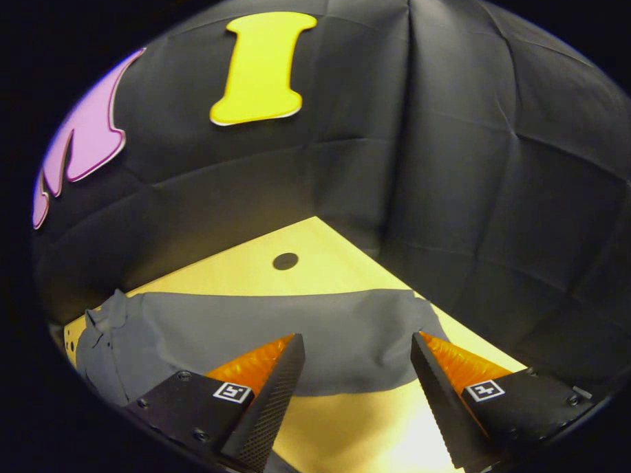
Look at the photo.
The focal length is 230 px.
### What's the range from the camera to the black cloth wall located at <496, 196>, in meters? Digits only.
0.371

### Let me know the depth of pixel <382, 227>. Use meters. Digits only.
0.680

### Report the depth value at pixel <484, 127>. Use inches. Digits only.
13.4

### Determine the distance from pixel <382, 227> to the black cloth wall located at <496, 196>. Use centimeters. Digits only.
37.3

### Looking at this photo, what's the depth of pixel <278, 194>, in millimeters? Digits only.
515

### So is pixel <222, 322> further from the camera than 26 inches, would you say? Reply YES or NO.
NO

